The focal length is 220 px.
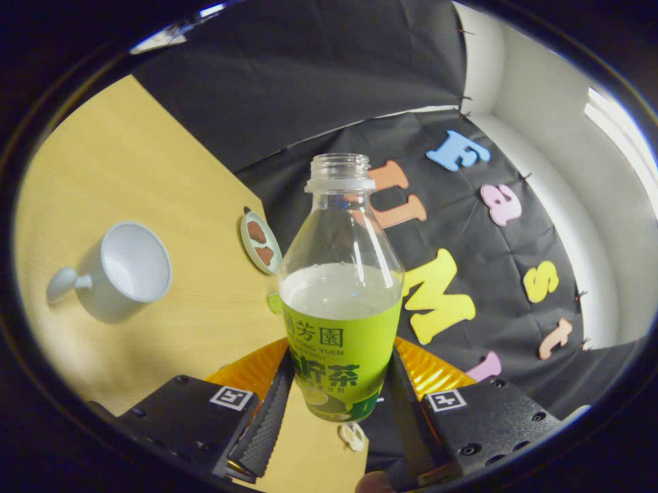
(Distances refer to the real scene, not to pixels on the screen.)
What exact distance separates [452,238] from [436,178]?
0.312m

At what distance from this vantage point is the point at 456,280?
27.51 inches

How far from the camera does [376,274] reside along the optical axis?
0.303ft

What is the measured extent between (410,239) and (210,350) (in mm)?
722

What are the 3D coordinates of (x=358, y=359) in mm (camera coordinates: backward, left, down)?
(-94, -14, 64)

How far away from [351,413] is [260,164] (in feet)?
3.392

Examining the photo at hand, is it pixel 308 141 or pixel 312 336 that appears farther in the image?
pixel 308 141

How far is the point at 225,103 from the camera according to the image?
591mm

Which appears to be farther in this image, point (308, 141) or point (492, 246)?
point (308, 141)

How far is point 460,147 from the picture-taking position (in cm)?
85.6

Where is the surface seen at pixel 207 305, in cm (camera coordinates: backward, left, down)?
(-33.6, 21.8, 11.8)

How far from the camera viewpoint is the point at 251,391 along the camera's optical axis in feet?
0.246

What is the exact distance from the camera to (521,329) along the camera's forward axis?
57.5cm

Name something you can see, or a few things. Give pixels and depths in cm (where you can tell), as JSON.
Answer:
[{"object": "light wooden bench", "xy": [125, 178]}, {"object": "white cup", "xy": [118, 270]}, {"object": "small round coaster", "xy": [260, 241], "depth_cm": 66.5}, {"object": "booth wall", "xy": [310, 75]}]

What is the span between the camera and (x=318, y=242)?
0.316 ft

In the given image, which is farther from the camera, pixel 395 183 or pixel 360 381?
pixel 395 183

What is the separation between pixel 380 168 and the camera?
0.854 metres

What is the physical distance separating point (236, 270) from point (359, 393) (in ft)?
1.521
